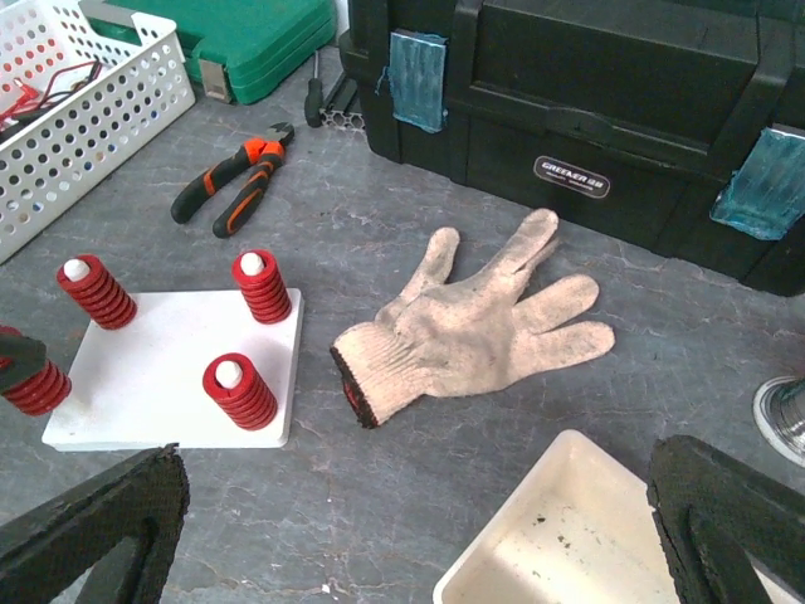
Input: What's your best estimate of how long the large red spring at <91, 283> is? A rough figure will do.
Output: 0.06 m.
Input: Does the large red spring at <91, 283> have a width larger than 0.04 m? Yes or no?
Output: No.
